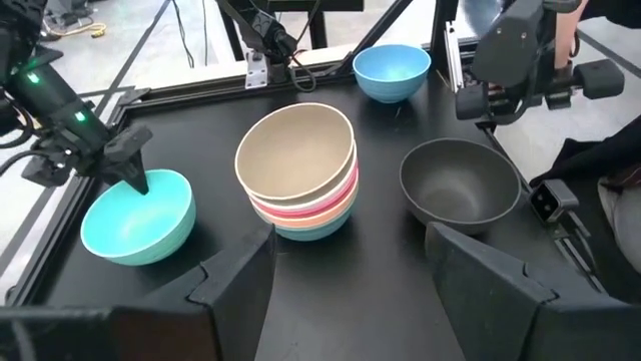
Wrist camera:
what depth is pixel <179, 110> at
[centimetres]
73.3
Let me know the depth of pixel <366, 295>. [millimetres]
412
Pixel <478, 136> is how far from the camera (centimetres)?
58.0
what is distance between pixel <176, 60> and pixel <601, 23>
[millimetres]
3507
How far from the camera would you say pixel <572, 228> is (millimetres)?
413
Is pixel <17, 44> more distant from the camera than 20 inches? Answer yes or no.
no
